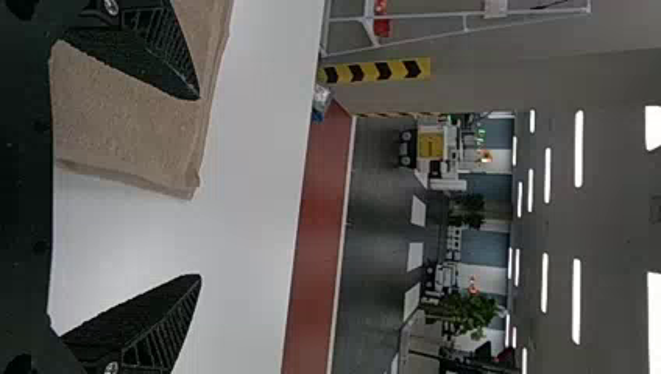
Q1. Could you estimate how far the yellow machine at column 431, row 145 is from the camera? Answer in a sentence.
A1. The camera sees the yellow machine at column 431, row 145 at a depth of 4.87 meters.

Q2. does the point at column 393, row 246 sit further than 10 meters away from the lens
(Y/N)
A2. N

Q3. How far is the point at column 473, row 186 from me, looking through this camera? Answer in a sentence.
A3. From the viewpoint of this photo, the point at column 473, row 186 is 12.33 meters away.

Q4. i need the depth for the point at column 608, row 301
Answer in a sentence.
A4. The point at column 608, row 301 lies at roughly 4.08 meters from the camera.

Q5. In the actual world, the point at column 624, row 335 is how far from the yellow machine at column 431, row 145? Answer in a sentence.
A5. In the real scene, the point at column 624, row 335 and the yellow machine at column 431, row 145 are separated by 3.09 meters, point to point.

